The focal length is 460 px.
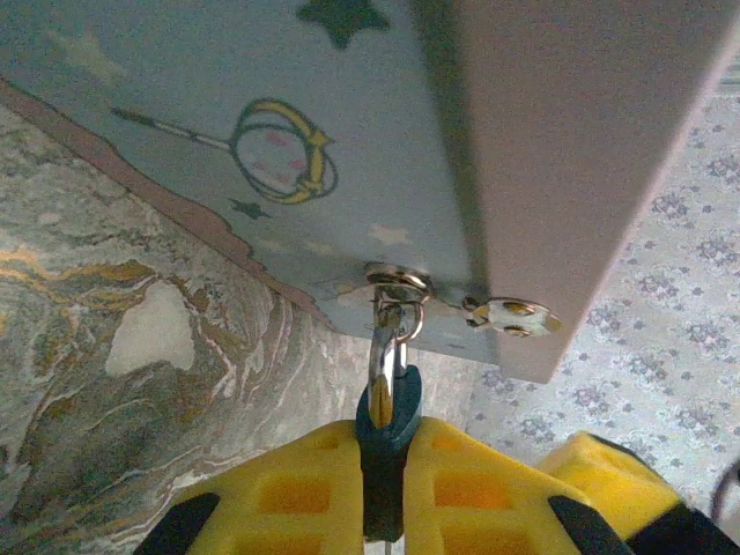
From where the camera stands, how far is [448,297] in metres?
0.095

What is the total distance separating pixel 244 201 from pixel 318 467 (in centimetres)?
4.4

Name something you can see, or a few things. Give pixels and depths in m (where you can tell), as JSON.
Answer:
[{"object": "padlock", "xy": [387, 405], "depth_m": 0.082}, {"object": "metal hasp ring", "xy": [398, 278]}]

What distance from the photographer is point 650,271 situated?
0.637 m

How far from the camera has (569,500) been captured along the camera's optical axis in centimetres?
6.1

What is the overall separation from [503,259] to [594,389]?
25.91 inches

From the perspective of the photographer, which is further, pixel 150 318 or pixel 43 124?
pixel 150 318

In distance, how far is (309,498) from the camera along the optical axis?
0.233 ft

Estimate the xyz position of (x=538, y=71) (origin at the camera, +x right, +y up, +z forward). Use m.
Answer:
(0.014, 0.017, 0.037)

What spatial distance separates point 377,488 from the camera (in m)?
0.079

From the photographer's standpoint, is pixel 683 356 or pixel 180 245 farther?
pixel 683 356

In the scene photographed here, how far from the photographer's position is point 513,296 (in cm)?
8.5

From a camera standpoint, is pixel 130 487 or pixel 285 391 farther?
pixel 285 391

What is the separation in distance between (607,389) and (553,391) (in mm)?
73

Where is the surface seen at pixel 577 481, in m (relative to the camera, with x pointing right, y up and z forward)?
(0.066, -0.066, 0.147)

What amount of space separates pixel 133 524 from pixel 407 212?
81 mm

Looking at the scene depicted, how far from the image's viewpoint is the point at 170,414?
9.3cm

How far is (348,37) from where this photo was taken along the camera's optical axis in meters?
0.039
